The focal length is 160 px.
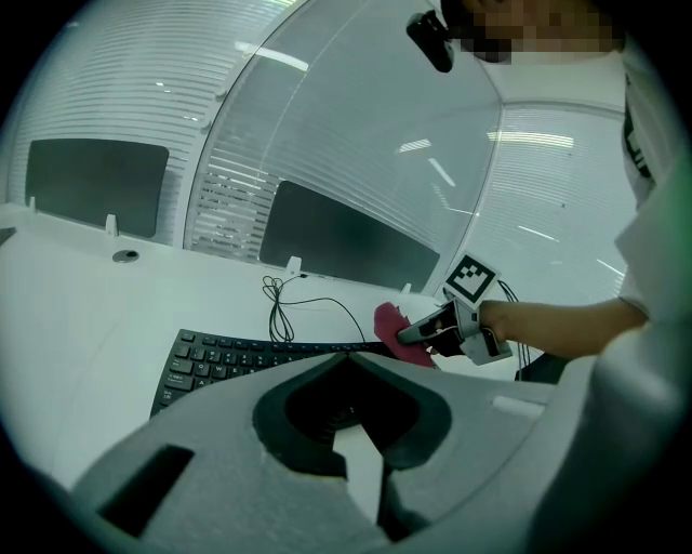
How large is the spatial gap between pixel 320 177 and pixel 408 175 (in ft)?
1.156

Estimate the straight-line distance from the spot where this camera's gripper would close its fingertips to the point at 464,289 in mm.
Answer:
178

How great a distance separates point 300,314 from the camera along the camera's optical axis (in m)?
0.328

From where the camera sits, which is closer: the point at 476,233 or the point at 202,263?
the point at 202,263

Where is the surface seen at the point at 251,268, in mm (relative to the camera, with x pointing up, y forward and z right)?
(14, 414, -262)

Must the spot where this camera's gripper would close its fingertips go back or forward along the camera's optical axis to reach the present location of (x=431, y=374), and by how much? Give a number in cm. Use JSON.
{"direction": "back", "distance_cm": 4.0}

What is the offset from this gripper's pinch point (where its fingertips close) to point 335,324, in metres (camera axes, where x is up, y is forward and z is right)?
(-0.056, 0.235, -0.031)

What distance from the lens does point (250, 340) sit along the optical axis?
19.2 cm

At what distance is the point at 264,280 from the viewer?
388 millimetres

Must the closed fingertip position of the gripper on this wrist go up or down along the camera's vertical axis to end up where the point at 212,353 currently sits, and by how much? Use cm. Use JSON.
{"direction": "down", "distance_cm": 3.9}

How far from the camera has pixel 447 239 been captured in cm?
82.0

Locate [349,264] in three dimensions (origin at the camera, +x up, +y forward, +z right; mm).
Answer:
(33, 573, 13)

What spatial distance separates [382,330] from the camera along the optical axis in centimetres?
30.0

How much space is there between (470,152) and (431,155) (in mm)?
368

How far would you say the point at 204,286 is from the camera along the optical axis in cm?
26.7

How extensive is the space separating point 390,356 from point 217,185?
57.1 cm

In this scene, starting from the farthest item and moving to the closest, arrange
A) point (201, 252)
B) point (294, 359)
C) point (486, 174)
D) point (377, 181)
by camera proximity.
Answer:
point (486, 174)
point (377, 181)
point (201, 252)
point (294, 359)

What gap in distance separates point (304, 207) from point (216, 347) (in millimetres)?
384

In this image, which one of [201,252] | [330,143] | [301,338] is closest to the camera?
[301,338]

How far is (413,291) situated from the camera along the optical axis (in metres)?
0.818

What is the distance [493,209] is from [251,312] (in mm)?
1236

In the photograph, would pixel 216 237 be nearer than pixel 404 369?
No

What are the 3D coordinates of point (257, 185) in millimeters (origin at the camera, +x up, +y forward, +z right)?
(241, 381, -240)

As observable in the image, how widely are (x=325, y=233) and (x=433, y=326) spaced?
0.381 m

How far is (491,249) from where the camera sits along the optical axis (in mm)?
744

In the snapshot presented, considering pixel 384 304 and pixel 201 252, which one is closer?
pixel 384 304

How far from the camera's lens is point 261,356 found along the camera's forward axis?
177 millimetres
